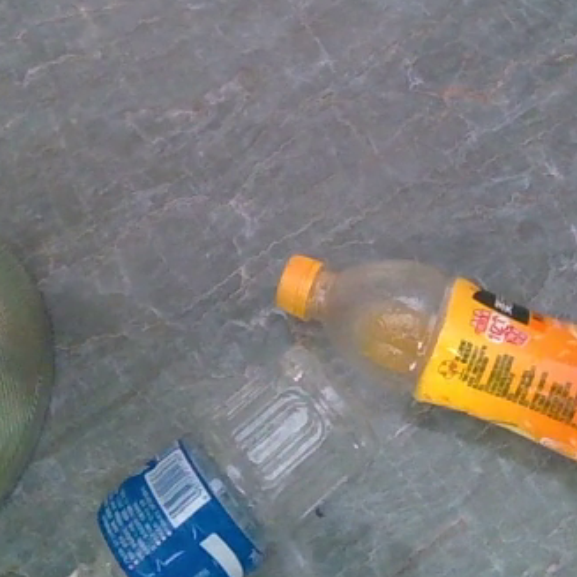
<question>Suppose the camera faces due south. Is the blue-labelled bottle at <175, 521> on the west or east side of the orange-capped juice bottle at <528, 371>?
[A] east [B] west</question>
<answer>A</answer>
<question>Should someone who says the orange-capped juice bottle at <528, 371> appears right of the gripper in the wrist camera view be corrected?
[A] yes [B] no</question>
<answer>B</answer>
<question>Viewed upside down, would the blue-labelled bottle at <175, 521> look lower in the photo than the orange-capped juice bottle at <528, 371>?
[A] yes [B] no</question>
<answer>B</answer>
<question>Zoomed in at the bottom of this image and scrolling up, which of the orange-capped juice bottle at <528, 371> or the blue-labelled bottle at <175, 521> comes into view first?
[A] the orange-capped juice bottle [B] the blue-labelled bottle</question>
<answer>B</answer>
